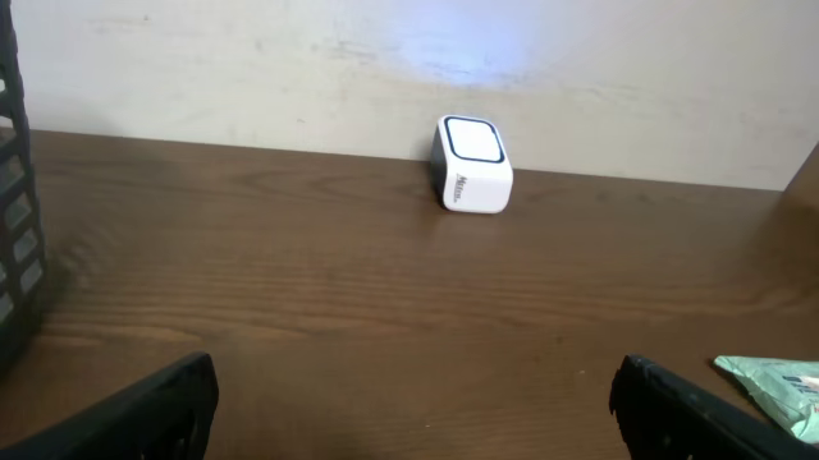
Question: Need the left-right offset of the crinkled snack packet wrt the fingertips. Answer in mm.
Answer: right: 295

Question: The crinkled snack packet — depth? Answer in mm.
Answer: 329

